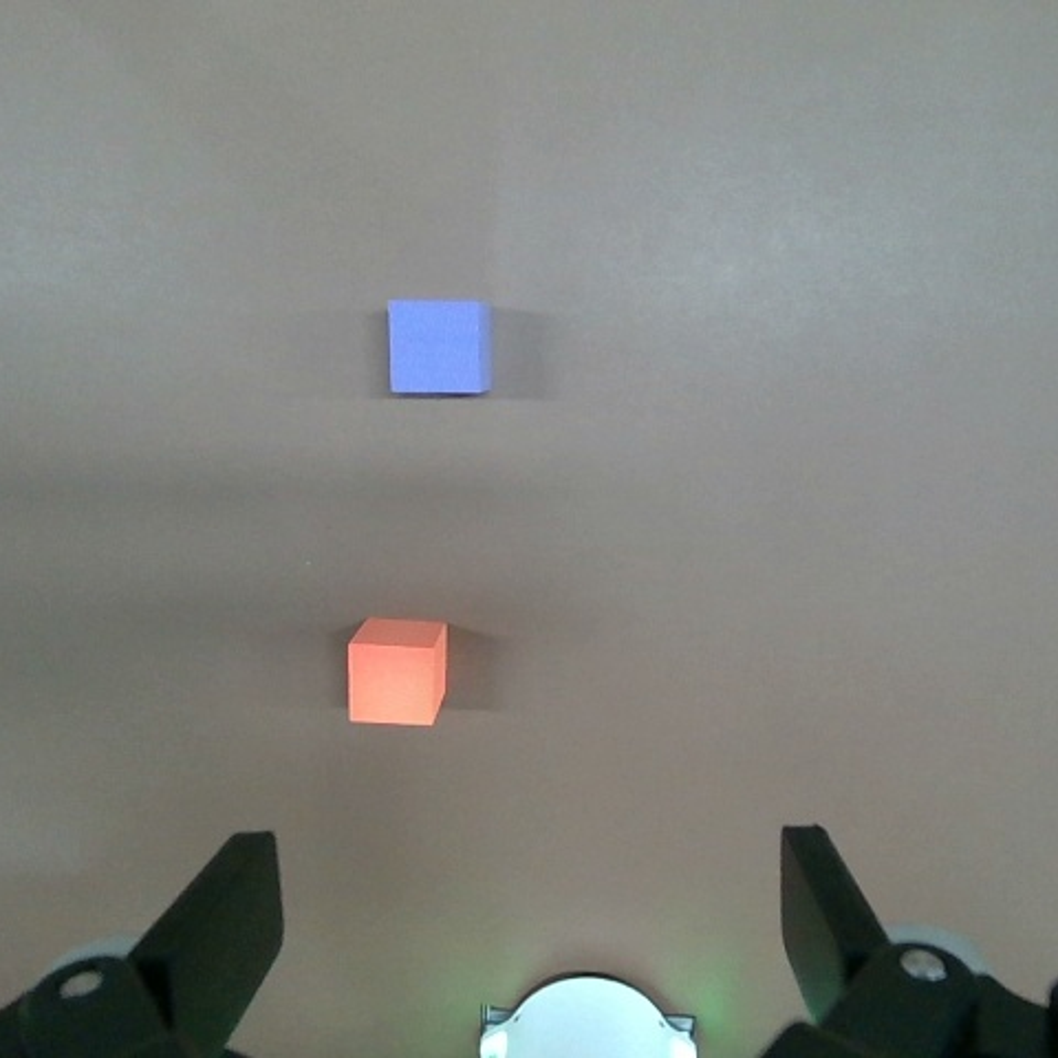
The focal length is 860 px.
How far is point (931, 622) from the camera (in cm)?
65.6
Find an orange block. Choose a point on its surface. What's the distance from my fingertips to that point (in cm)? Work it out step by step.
Where the fingertips would meet: pixel (531, 842), depth: about 16.4 cm
Orange block: pixel (393, 655), depth: about 60.9 cm
Forward = object depth - fingertip depth = 60.9 - 16.4 = 44.5 cm
Right of the fingertips: about -12.8 cm
Down from the fingertips: about 2.8 cm
Distance = sqrt(forward^2 + right^2 + down^2) = sqrt(44.5^2 + (-12.8)^2 + 2.8^2) = 46.4 cm
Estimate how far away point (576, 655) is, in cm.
66.9
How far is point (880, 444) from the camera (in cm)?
62.8
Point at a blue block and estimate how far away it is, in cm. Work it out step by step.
Position in the image: (441, 351)
Edge pixels: (391, 347), (490, 347)
Span in pixels = 490 - 391 = 99 px
Actual span: about 6.5 cm
Distance from the camera = focal length * actual span / span in pixels = 860 * 6.5 / 99 = 56.5 cm
